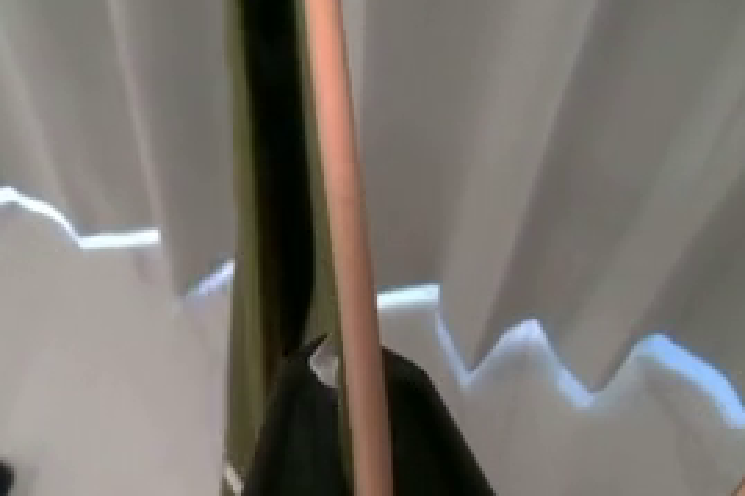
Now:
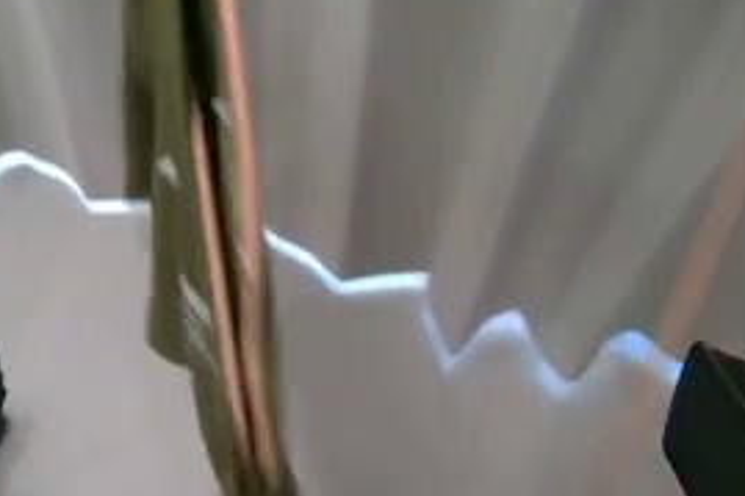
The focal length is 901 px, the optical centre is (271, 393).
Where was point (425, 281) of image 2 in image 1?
[435, 294]
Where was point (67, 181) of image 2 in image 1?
[57, 217]
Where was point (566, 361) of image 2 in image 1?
[590, 371]
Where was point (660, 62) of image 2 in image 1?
[680, 62]
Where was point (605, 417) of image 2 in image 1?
[633, 424]
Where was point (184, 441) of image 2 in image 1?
[195, 481]
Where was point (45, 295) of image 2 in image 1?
[42, 335]
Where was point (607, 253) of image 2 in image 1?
[630, 261]
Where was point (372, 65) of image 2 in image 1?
[369, 81]
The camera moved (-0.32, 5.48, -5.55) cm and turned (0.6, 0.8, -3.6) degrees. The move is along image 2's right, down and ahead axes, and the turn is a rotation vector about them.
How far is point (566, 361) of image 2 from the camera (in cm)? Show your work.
Same point in image 1: (590, 371)
Lens distortion: small
Without the rotation = (590, 371) rotated by (-0.6, -0.8, 3.6) degrees = (576, 400)
Disparity in y = 400 - 361 = 39 px
Pixels from centre = 400 - 393 = 7 px
Depth = (focal length * move down - pixels from centre * move ahead) / disparity = (901 * 5.48 - 7 * (-5.55)) / 39 = (4937.48 - (-38.85)) / 39 = 4976.33 / 39 = 127.6 cm
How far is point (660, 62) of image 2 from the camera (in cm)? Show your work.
Same point in image 1: (680, 62)
Lens distortion: small
Without the rotation = (680, 62) rotated by (-0.6, -0.8, 3.6) degrees = (683, 100)
Disparity in y = 100 - 62 = 38 px
Pixels from centre = 100 - 393 = -293 px
Depth = (focal length * move down - pixels from centre * move ahead) / disparity = (901 * 5.48 - (-293) * (-5.55)) / 38 = (4937.48 - 1626.15) / 38 = 3311.33 / 38 = 87.1 cm
